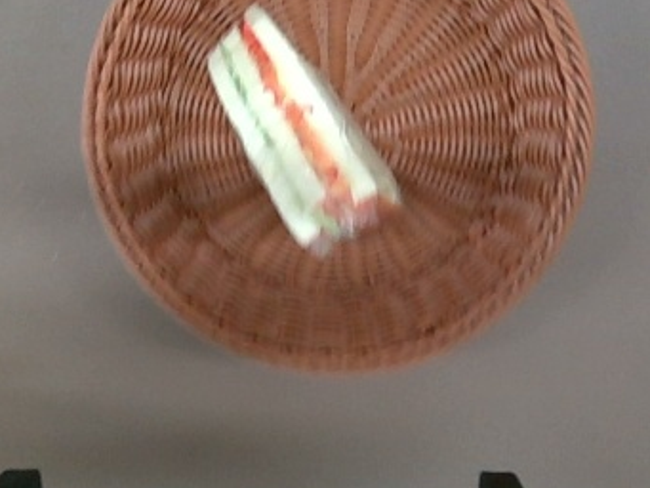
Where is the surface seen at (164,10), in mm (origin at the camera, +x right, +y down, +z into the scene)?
(-92, -134, 423)

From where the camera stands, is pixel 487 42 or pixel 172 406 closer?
pixel 487 42

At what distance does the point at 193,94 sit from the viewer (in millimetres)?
459

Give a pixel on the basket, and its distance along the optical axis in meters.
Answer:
(166,264), 0.459 meters

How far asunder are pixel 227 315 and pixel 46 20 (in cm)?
21.7

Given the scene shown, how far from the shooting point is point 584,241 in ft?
1.633

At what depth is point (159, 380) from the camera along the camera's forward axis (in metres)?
0.532

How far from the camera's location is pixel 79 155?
1.592ft

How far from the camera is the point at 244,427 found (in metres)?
0.542

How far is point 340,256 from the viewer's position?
0.489m

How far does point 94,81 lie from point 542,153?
0.264 m

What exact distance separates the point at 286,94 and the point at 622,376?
32.0cm

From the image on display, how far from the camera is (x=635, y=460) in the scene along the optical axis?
21.50 inches

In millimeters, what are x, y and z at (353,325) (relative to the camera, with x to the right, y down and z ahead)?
(18, 52, 480)

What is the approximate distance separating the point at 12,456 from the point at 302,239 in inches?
13.19

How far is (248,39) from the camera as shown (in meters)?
0.421

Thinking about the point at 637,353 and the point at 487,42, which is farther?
the point at 637,353
